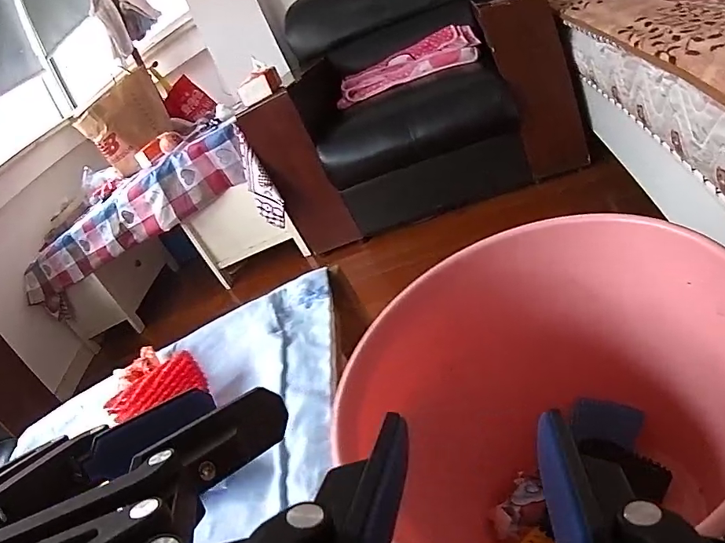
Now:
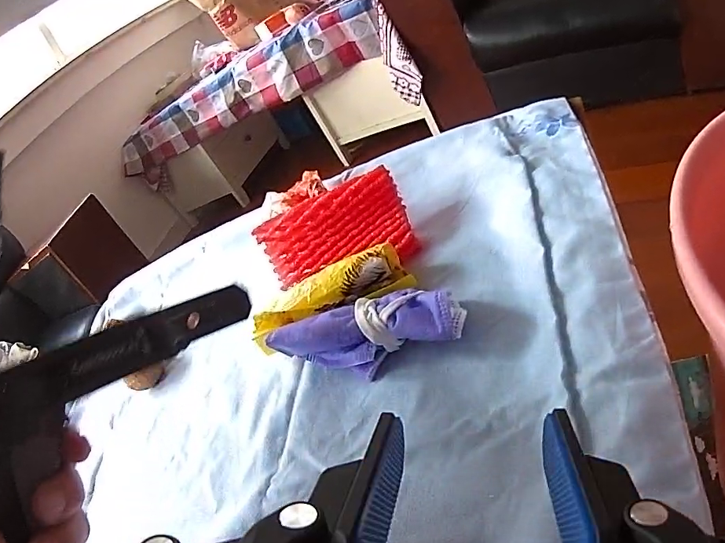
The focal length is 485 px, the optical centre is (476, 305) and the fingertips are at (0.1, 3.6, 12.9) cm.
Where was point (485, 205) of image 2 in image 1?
[257, 376]
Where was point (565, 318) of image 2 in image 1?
[286, 473]
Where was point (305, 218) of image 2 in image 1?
[138, 394]
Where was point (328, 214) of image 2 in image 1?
[153, 390]
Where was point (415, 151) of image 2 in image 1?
[218, 325]
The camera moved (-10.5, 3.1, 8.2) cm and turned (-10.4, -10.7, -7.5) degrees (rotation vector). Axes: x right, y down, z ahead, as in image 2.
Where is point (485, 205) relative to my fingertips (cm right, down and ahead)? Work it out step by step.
Same point in image 1: (257, 376)
Lens distortion: too large to triangulate
Depth: about 27.9 cm
Right of the camera = (x - centre x) * depth / focal length = (485 - 476) * 27.9 / 485 = 0.5 cm
Down from the camera = (y - centre y) * depth / focal length = (205 - 305) * 27.9 / 485 = -5.8 cm
From the fingertips = (right, down, depth) - fingertips = (0.5, -5.8, 27.9) - (0.1, 3.6, 12.9) = (0.4, -9.4, 15.0) cm
If I closed now, would that point be between the fingertips? no
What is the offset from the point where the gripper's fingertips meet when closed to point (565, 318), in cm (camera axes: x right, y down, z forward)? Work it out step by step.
Same point in image 1: (286, 473)
Lens distortion: too large to triangulate
Depth: about 20.1 cm
Right of the camera = (x - centre x) * depth / focal length = (565 - 476) * 20.1 / 485 = 3.7 cm
Down from the camera = (y - centre y) * depth / focal length = (318 - 305) * 20.1 / 485 = 0.5 cm
From the fingertips = (right, down, depth) - fingertips = (3.7, 0.5, 20.1) - (0.1, 3.6, 12.9) = (3.6, -3.1, 7.2) cm
If I closed now, would that point be between the fingertips? no
